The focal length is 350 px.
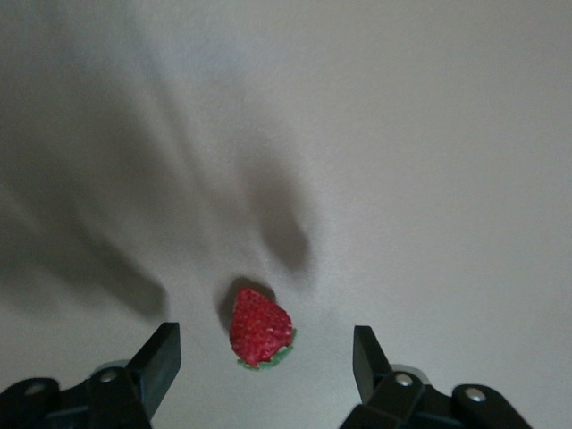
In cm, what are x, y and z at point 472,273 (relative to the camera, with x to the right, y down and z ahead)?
(11.1, 3.3, 20.7)

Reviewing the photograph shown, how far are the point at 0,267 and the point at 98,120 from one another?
0.07 metres

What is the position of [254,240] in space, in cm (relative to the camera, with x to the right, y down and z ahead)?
(-1.6, 1.0, 16.0)

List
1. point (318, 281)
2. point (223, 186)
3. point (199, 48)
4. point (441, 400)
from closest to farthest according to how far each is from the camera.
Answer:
point (441, 400) → point (199, 48) → point (223, 186) → point (318, 281)

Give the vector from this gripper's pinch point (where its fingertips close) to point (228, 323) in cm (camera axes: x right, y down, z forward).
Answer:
(-2.0, -1.0, 0.7)

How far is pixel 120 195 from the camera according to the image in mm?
136

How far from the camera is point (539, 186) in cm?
19.9

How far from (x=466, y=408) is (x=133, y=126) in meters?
0.14

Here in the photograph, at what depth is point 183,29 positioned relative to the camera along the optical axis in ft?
0.41

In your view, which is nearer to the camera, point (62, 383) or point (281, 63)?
point (281, 63)

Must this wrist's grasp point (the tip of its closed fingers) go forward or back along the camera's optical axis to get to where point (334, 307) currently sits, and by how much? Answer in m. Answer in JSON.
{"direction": "forward", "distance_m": 0.022}

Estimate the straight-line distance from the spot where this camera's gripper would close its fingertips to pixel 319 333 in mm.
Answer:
37

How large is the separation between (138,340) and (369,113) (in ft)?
0.49

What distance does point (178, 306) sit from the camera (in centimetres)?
16.0

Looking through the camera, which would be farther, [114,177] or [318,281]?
[318,281]

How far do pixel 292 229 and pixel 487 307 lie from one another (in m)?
0.15

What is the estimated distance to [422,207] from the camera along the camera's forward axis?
0.18m

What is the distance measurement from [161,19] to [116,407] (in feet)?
0.41

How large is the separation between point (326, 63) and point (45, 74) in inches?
4.03

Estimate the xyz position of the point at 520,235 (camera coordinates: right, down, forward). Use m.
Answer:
(0.141, 0.010, 0.208)

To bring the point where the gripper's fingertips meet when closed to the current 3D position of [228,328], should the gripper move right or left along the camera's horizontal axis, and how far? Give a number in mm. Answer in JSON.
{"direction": "left", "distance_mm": 20}

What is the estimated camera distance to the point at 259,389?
0.19 meters

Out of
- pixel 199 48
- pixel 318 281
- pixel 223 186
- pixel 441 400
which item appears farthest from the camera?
pixel 318 281

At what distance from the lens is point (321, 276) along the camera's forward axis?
0.18 meters

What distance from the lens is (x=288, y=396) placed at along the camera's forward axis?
19.9cm

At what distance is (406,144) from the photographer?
0.17 metres
